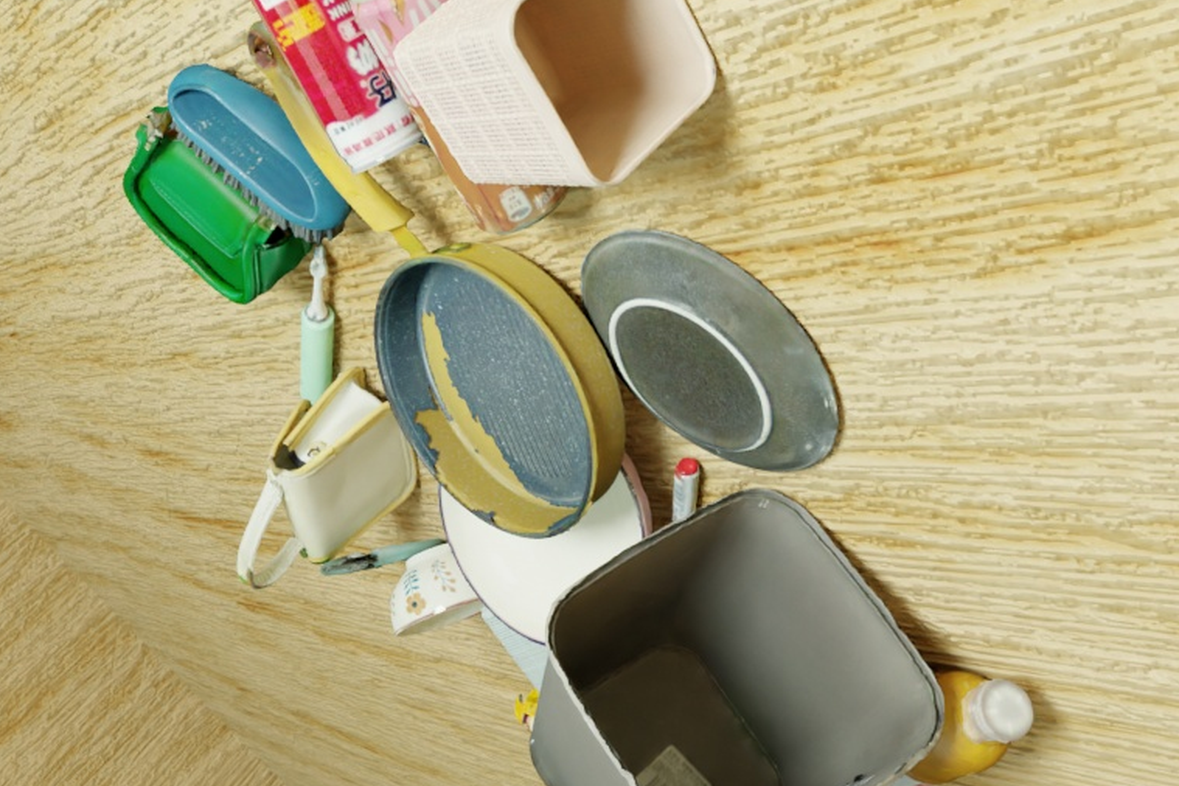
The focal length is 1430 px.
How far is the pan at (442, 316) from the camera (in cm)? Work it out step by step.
Edge pixels: (253, 26), (560, 534)
True size ≈ 36.8 cm
Apparent size = sqrt((560 - 253)^2 + (534 - 26)^2) = 594 px
Depth = focal length * true size / apparent size = 1430 * 36.8 / 594 = 88.6 cm
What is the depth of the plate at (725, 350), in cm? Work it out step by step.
Edge pixels: (600, 241), (820, 461)
True size ≈ 17.8 cm
Apparent size = sqrt((820 - 600)^2 + (461 - 241)^2) = 311 px
Depth = focal length * true size / apparent size = 1430 * 17.8 / 311 = 81.8 cm
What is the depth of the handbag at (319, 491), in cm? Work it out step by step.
Edge pixels: (235, 571), (404, 436)
True size ≈ 17.7 cm
Apparent size = sqrt((404 - 235)^2 + (571 - 436)^2) = 216 px
Depth = focal length * true size / apparent size = 1430 * 17.7 / 216 = 117.2 cm
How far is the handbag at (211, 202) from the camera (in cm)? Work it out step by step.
Edge pixels: (138, 130), (289, 272)
True size ≈ 14.6 cm
Apparent size = sqrt((289 - 138)^2 + (272 - 130)^2) = 207 px
Depth = focal length * true size / apparent size = 1430 * 14.6 / 207 = 100.9 cm
